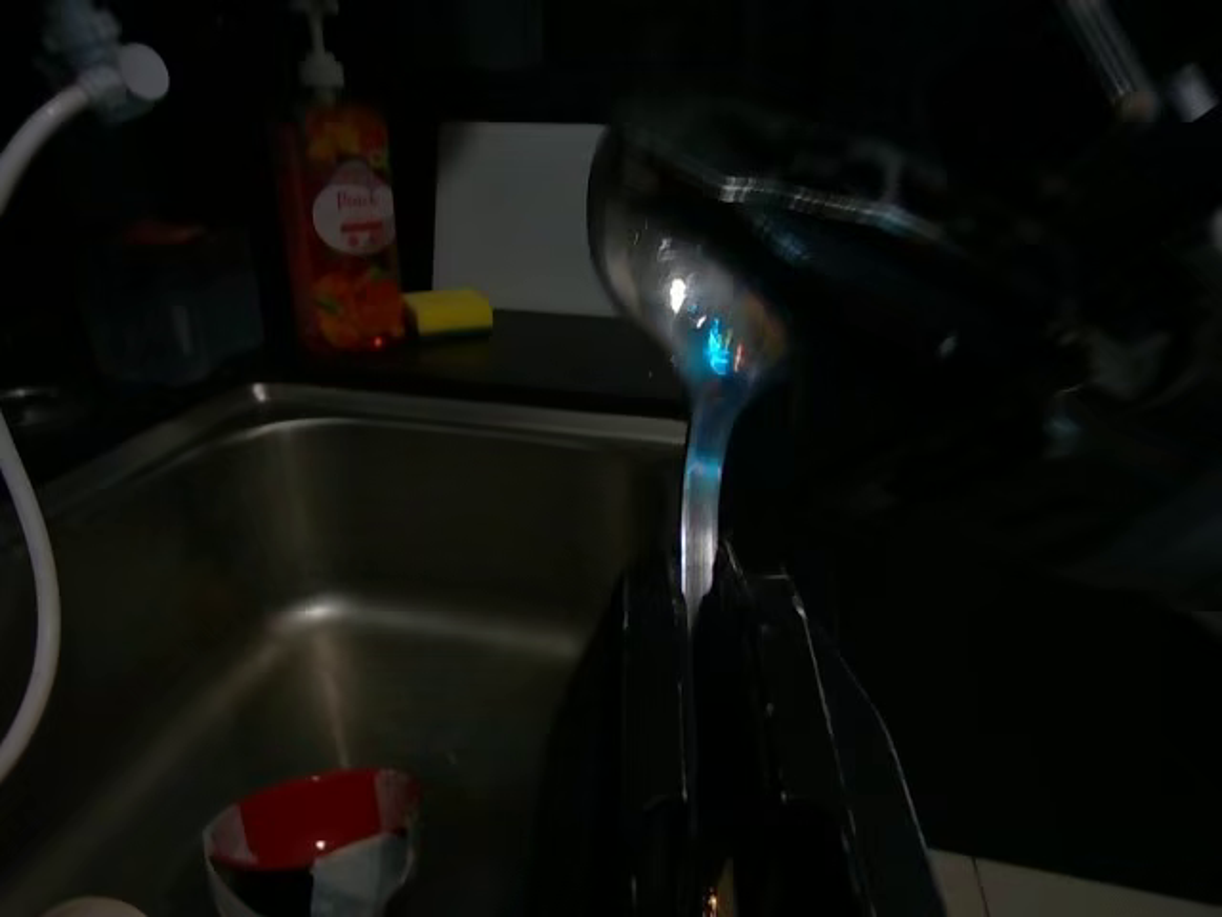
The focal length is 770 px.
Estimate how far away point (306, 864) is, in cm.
38.9
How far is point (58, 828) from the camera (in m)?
0.432
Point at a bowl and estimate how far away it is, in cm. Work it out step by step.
Pixel: (333, 860)
Endpoints: (205, 842), (417, 842)
Size in the image = 417 − 205 = 212 px
Real size ≈ 11.3 cm
Distance = focal length × real size ÷ size in the image = 770 × 11.3 ÷ 212 = 41.0 cm
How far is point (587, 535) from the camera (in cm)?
58.8
